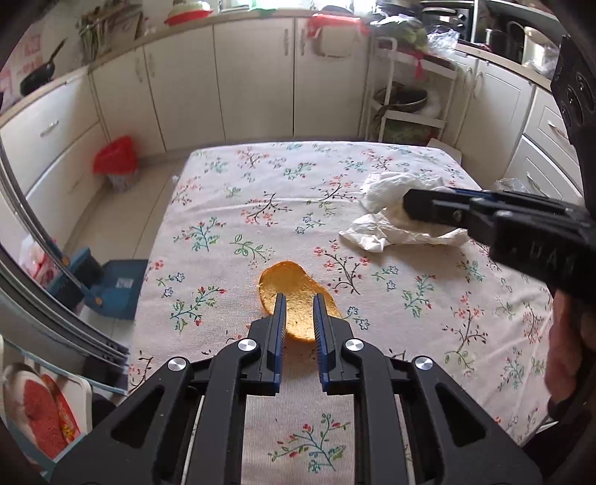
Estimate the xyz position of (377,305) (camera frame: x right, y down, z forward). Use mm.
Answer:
(68, 53, 179)

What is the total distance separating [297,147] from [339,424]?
0.357 meters

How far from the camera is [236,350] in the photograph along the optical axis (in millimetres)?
75

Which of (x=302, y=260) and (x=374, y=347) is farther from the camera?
(x=302, y=260)

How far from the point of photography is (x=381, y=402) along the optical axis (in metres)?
0.050

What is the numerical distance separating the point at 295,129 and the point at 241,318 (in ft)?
3.765

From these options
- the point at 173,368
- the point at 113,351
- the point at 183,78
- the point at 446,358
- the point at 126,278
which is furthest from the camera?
the point at 183,78

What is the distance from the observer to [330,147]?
1.143 ft

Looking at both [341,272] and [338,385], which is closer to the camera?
[338,385]

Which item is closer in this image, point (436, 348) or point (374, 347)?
point (374, 347)

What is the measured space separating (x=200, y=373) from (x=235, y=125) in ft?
3.993

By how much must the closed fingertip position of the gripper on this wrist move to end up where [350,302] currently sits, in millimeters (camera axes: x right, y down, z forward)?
(45, 14, 51)

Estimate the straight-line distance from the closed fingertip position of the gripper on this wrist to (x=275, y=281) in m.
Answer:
0.043

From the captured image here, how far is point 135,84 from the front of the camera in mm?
732

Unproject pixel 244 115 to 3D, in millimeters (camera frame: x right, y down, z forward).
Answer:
(-264, -643, 1019)

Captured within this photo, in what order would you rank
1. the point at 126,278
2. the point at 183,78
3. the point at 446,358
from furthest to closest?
the point at 183,78 → the point at 126,278 → the point at 446,358

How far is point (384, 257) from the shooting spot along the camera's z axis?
0.212 m

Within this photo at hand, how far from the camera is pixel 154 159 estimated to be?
109.8cm

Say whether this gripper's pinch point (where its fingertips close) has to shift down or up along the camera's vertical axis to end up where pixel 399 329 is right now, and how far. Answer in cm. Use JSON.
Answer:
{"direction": "down", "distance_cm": 3.6}

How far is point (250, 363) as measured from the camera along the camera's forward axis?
7.4 cm

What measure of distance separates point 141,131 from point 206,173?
1.112m

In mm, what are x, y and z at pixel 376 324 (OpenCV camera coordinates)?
(64, 65, 168)

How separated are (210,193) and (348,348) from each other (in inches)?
9.73

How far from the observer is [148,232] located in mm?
792

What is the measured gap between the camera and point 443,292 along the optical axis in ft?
0.605

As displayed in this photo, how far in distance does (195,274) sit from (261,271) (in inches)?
2.41

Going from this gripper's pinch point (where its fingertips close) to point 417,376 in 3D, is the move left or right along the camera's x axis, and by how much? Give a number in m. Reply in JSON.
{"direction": "right", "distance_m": 0.040}
